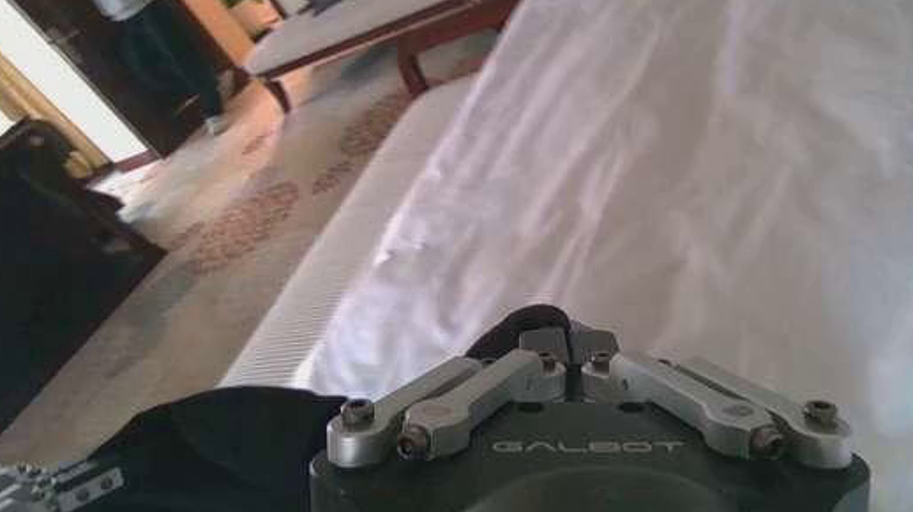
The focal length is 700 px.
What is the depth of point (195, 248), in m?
3.034
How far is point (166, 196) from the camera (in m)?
3.804
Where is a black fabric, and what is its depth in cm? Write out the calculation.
Pixel: (159, 50)
Edges: (145, 85), (197, 50)
Size in the image = √((197 - 145)² + (85 - 50)²) = 63 px
Physical size ≈ 40.3 cm
Depth = focal length · physical size / size in the image = 700 · 40.3 / 63 = 447.8 cm
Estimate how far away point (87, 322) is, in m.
2.903
